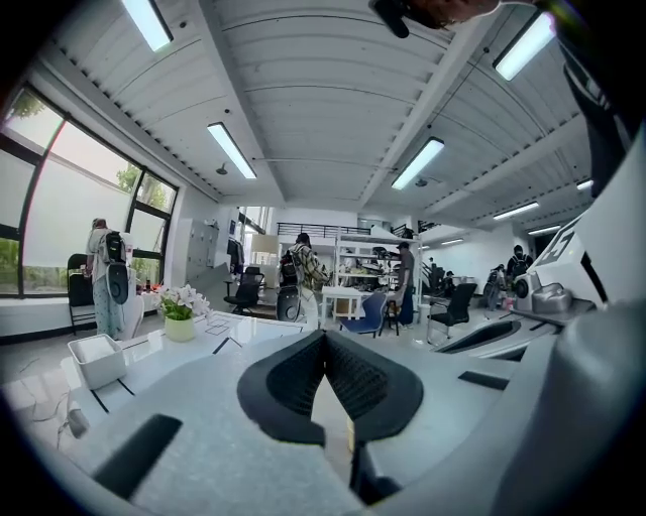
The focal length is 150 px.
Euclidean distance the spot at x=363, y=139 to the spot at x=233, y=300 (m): 3.28
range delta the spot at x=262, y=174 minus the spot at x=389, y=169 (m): 0.65
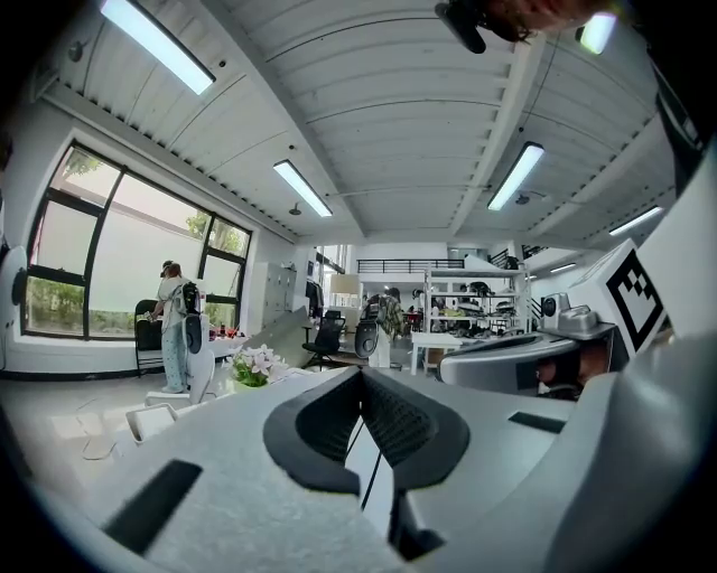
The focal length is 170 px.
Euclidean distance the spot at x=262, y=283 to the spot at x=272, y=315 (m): 0.65
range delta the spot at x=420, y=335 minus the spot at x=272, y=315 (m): -0.71
